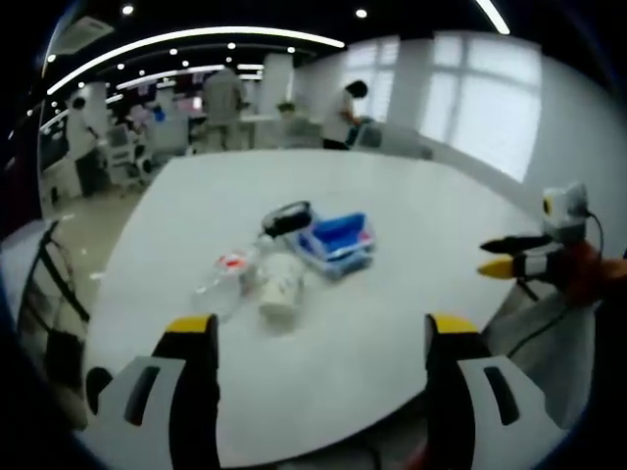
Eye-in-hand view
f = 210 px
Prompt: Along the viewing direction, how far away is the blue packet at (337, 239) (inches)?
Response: 16.4

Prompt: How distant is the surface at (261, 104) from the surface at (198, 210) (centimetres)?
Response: 536.5

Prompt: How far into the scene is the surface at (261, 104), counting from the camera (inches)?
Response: 179.3

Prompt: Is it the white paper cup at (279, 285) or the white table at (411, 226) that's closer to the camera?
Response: white paper cup

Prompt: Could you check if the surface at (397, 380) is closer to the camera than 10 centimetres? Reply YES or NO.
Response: NO.

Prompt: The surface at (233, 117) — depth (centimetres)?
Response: 220.4

